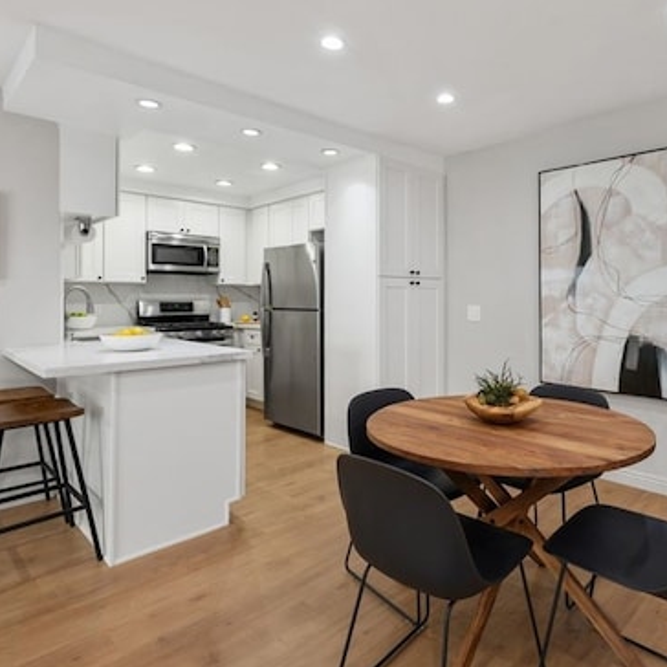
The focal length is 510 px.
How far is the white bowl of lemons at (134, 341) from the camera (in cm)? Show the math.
Edge pixels: (100, 343), (161, 341)
True size ≈ 32.5 cm
Apparent size = √((161 - 100)² + (343 - 341)²) = 61 px
Depth = focal length × true size / apparent size = 510 × 32.5 / 61 = 271.7 cm
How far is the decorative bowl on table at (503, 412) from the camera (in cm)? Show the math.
Edge pixels: (464, 402), (541, 403)
True size ≈ 28.8 cm
Apparent size = √((541 - 464)² + (403 - 402)²) = 77 px
Depth = focal length × true size / apparent size = 510 × 28.8 / 77 = 190.8 cm
